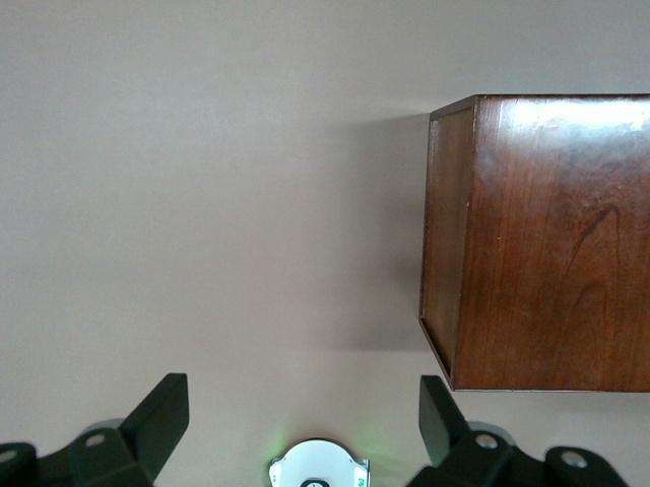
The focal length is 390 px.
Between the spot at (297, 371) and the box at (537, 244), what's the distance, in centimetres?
about 46.6 cm
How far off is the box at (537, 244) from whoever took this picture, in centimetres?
about 43.6 cm
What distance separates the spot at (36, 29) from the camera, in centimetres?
about 59.5 cm
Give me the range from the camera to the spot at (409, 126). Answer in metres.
about 0.613 m
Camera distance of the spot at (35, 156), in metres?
about 0.639 m
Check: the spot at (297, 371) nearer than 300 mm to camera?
no
